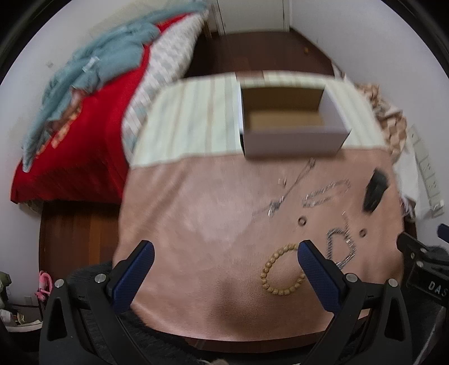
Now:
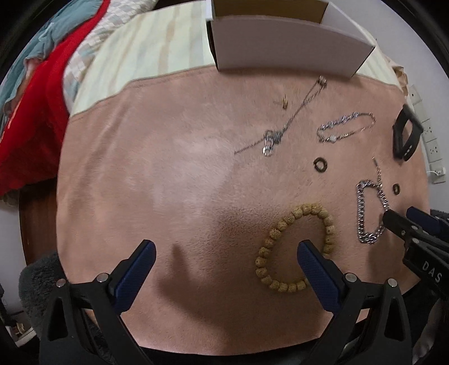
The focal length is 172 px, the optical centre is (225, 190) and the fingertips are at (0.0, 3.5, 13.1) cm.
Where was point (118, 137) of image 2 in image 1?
[179, 194]
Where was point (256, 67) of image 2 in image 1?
[269, 156]
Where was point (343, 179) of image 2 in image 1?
[317, 229]
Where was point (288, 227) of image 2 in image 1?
[279, 256]
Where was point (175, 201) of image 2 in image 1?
[216, 238]
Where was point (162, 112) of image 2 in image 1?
[210, 183]
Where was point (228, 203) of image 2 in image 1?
[247, 241]
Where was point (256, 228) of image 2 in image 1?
[261, 256]
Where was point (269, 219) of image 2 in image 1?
[269, 251]
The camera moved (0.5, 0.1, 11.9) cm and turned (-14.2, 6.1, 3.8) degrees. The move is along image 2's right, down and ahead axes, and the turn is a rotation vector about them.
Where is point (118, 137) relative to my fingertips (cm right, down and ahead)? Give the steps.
Same point in image 1: (179, 194)
Lens distortion: too large to triangulate
Depth by eye ≈ 15.5 cm
Right of the camera ≈ -11.7 cm
Down from the camera ≈ -5.8 cm
From the fingertips = (right, down, depth) − fingertips = (-11.7, -5.8, 15.5) − (0.0, 3.5, 13.1) = (-11.7, -9.3, 2.4) cm
Is that point where the fingertips would close? no
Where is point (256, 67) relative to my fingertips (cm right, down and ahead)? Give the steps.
Same point in image 1: (269, 156)
Lens distortion: too large to triangulate
Depth by eye ≈ 15.5 cm
Right of the camera ≈ 3.5 cm
Down from the camera ≈ -13.9 cm
From the fingertips = (right, down, depth) − fingertips = (3.5, -13.9, 15.5) − (0.0, 3.5, 13.1) = (3.5, -17.4, 2.4) cm
Is that point where the fingertips would close? no
